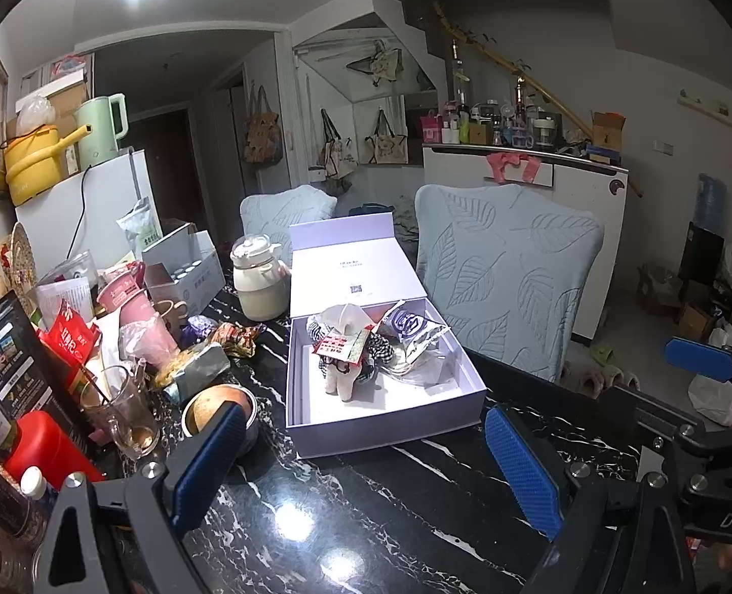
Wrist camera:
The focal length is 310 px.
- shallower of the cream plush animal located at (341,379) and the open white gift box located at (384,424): The open white gift box
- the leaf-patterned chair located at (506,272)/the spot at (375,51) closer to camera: The leaf-patterned chair located at (506,272)
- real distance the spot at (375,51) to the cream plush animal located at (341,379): 2.709 metres
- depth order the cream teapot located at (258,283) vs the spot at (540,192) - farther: The spot at (540,192)
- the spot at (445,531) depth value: 0.226 metres
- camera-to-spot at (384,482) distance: 0.284 metres
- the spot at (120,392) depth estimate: 0.295 metres
